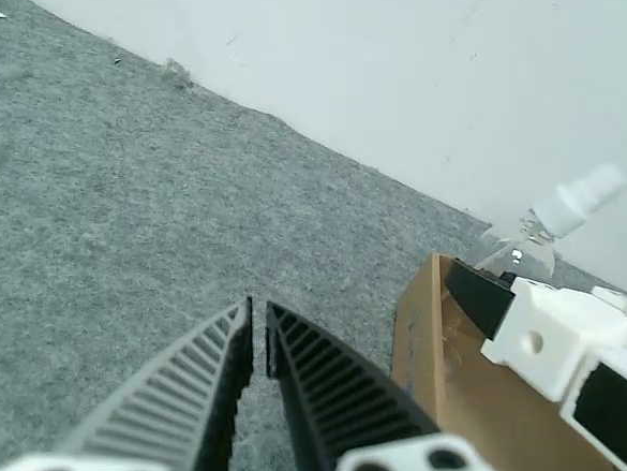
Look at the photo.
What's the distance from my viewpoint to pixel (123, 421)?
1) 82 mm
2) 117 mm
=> 1)
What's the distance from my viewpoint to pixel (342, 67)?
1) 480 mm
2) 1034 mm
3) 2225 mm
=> 1)
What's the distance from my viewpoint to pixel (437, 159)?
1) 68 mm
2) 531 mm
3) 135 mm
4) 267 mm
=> 2)
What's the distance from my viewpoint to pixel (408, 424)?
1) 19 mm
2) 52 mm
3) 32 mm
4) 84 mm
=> 4)
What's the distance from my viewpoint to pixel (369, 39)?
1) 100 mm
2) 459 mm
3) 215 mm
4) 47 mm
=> 2)
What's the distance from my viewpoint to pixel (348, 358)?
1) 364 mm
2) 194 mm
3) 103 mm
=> 3)
